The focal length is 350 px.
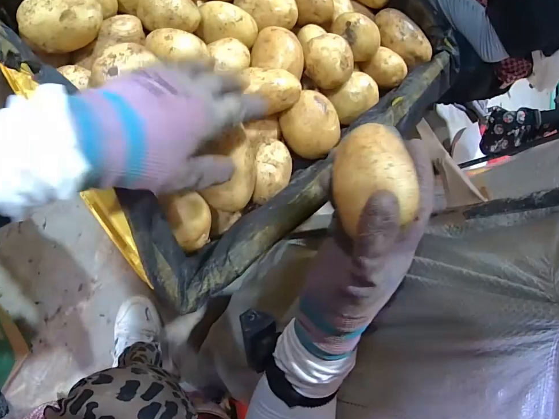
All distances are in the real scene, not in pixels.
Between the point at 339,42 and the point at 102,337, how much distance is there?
26.56 inches

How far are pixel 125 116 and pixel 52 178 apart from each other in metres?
0.056

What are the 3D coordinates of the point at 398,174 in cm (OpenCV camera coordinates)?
(7.7, -2.1, 21.6)

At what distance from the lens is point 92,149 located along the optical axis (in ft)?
0.542

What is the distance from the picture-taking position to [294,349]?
288 mm

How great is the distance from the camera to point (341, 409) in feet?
1.133

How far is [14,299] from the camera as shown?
544 millimetres

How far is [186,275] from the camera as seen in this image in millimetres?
276

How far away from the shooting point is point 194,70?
25.5 centimetres

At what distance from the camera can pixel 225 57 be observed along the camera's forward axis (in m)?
0.382

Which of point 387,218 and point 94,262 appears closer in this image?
point 387,218

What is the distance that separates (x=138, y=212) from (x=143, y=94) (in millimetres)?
96

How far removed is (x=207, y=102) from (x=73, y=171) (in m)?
0.106

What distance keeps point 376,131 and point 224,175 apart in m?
0.122

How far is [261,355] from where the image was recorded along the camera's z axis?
0.323 meters

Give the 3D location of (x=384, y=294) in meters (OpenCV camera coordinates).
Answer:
(0.077, 0.058, 0.238)

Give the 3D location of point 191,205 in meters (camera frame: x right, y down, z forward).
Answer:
(-0.079, -0.004, 0.314)

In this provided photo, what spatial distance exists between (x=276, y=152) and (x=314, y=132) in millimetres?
63

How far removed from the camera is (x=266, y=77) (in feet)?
1.191
